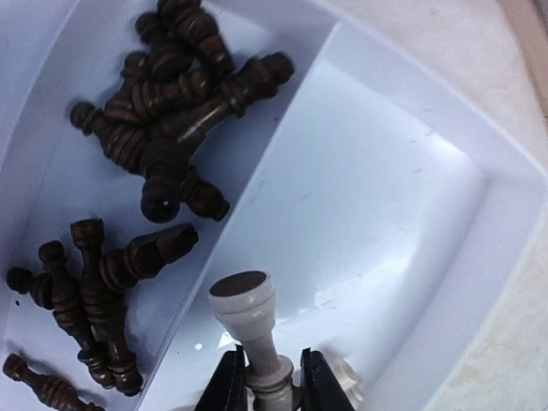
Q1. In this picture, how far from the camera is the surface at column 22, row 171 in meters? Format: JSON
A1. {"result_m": 0.104}

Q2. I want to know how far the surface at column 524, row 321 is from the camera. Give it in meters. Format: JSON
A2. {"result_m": 0.151}

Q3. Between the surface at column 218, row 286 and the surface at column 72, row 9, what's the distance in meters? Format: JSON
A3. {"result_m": 0.125}

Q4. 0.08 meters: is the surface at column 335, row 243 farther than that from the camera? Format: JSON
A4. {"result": true}

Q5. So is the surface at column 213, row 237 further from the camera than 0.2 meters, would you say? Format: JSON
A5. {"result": false}

